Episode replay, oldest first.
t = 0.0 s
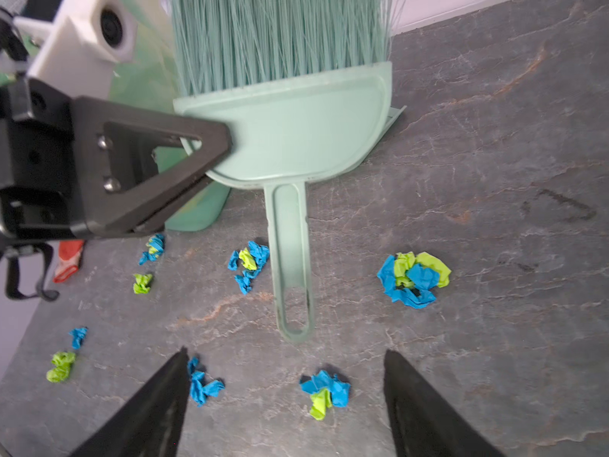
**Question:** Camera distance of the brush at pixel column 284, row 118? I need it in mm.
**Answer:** 137 millimetres.

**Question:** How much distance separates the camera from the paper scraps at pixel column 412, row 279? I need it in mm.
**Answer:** 262 millimetres.

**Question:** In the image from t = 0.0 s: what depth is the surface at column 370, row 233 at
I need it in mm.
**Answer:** 311 millimetres.

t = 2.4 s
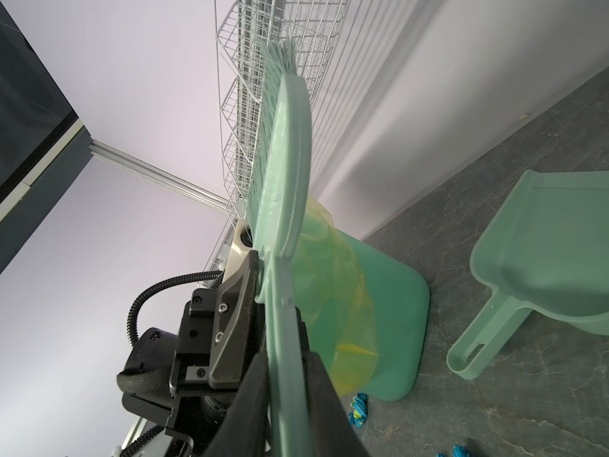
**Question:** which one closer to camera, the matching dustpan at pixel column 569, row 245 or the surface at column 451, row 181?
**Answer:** The matching dustpan at pixel column 569, row 245.

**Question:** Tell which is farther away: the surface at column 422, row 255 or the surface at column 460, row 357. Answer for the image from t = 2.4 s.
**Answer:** The surface at column 422, row 255.

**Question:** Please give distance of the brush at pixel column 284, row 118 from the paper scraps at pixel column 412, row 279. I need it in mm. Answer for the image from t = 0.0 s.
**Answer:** 199 millimetres.

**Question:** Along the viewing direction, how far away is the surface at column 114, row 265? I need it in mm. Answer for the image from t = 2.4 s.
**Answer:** 819 millimetres.

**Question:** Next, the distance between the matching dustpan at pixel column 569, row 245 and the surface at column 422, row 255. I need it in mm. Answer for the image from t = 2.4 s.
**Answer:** 206 millimetres.

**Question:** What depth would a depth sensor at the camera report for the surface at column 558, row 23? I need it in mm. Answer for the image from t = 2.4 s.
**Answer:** 279 millimetres.

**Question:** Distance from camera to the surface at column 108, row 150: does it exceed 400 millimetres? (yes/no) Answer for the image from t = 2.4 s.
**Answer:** Yes.

